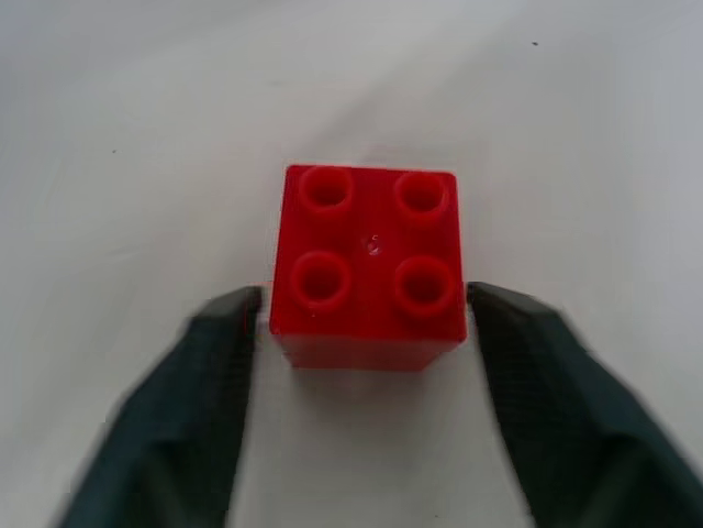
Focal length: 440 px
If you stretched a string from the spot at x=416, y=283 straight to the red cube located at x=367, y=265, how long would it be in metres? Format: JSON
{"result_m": 0.010}

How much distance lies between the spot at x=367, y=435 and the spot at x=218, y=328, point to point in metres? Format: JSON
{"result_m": 0.042}

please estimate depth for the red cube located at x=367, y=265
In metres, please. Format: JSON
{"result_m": 0.082}

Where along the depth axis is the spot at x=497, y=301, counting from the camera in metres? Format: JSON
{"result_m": 0.086}

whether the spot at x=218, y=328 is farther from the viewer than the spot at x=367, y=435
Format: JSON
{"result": false}

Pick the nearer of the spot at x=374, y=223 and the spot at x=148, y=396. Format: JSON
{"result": "spot at x=148, y=396"}

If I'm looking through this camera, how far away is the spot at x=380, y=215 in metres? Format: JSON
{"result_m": 0.085}

